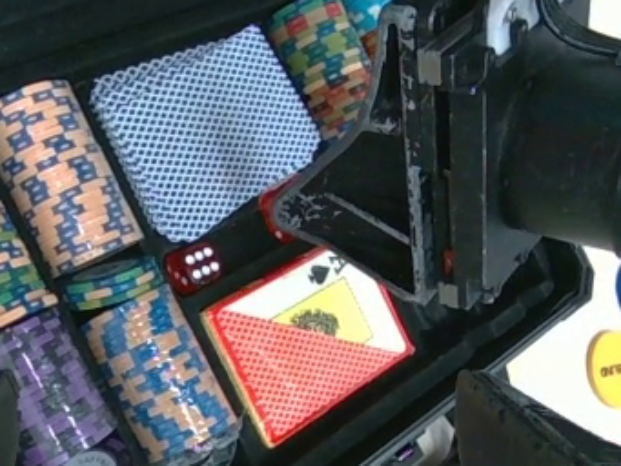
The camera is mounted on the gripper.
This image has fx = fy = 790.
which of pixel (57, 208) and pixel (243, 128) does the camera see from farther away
pixel (243, 128)
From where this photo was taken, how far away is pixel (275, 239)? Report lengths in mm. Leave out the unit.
373
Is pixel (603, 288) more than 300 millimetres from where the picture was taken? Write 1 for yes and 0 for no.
1
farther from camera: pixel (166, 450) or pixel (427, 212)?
pixel (166, 450)
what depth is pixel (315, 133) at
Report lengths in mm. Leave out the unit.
381
